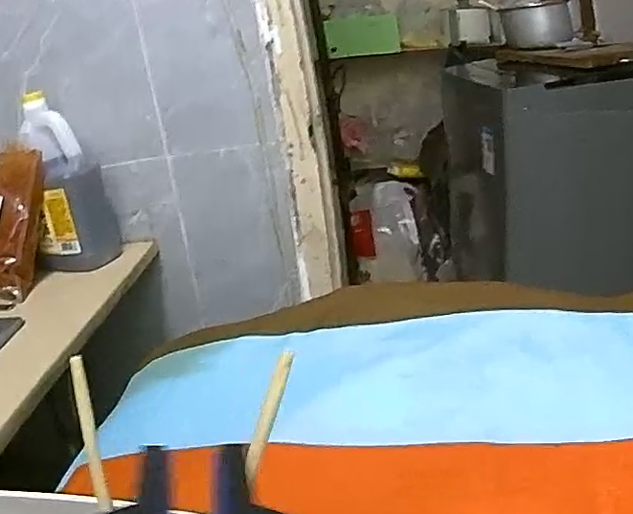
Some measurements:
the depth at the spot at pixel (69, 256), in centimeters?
74.4 centimeters
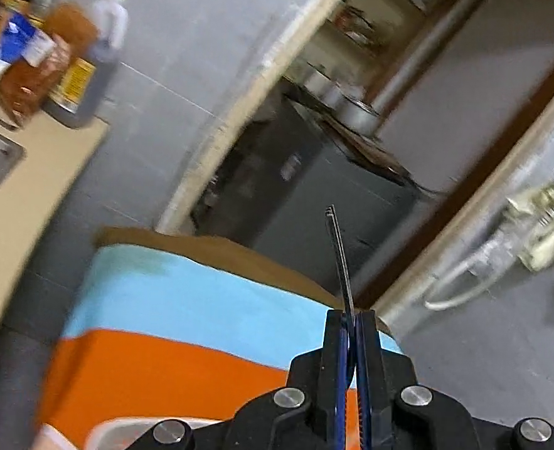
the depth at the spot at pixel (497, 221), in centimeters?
100.6 centimeters
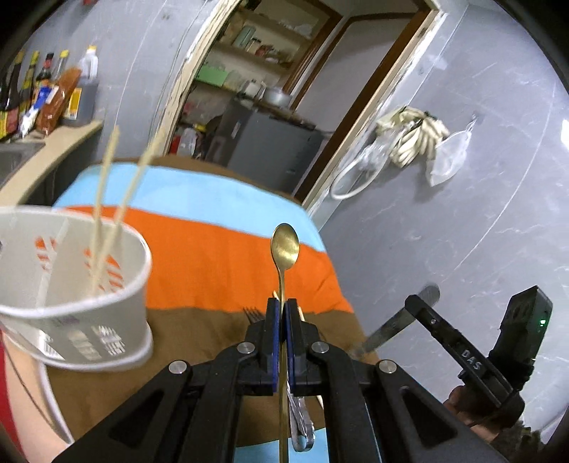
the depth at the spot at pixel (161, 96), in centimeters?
48.1 centimeters
